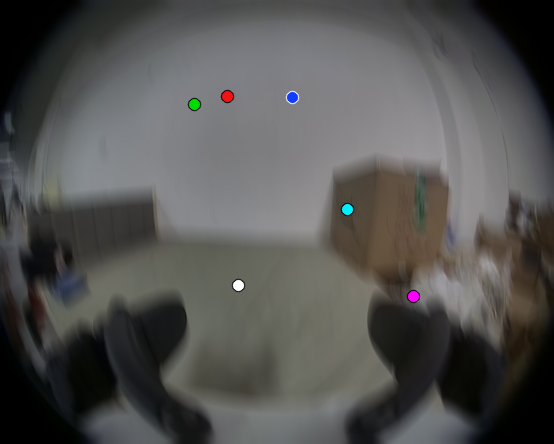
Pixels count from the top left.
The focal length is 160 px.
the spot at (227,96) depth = 107 centimeters
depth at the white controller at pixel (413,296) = 40 centimeters
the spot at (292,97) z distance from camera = 106 centimeters
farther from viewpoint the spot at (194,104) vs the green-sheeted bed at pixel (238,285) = The spot at (194,104)
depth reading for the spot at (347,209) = 91 centimeters
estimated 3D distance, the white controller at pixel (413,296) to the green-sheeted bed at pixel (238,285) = 63 centimeters
